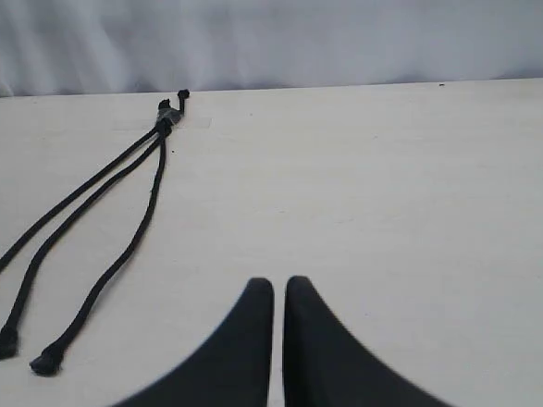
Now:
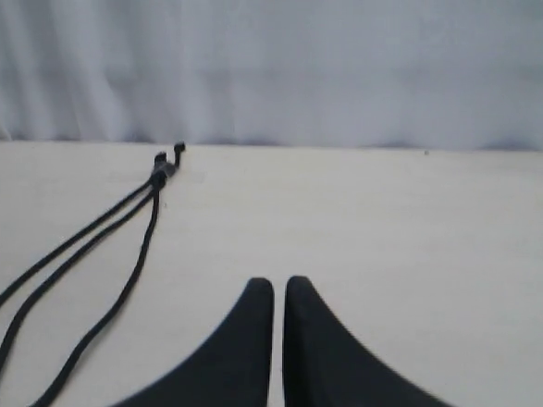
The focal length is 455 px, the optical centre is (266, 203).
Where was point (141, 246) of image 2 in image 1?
[150, 192]
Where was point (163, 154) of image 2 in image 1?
[166, 101]
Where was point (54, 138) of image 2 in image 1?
[56, 92]
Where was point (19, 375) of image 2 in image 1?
[40, 315]
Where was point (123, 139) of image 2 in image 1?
[126, 89]
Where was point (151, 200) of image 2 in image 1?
[157, 147]
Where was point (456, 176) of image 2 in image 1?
[470, 107]
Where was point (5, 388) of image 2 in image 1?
[27, 327]
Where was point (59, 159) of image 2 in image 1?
[63, 113]
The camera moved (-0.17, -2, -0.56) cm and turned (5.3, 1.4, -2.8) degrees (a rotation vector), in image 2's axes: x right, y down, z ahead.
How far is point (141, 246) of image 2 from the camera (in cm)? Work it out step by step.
Same point in image 1: (150, 192)
Lens distortion: small
With the camera's turn undone = (150, 192) rotated by (-5.3, -1.4, 2.8) degrees = (138, 228)
Shift in y = 228 - 246 = -18 px
Pixels from centre = 228 - 203 = 25 px
Depth = (focal length * move down - pixels from centre * move ahead) / shift = (455 * (-2) - 25 * (-0.56)) / (-18) = (-910 - (-14)) / (-18) = -896 / (-18) = 49.8 cm
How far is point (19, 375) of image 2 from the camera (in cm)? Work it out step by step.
Same point in image 1: (40, 315)
Lens distortion: small
With the camera's turn undone = (40, 315) rotated by (-5.3, -1.4, 2.8) degrees = (13, 351)
Shift in y = 351 - 375 = -24 px
Pixels from centre = 351 - 203 = 148 px
Depth = (focal length * move down - pixels from centre * move ahead) / shift = (455 * (-2) - 148 * (-0.56)) / (-24) = (-910 - (-82.88)) / (-24) = -827.12 / (-24) = 34.5 cm
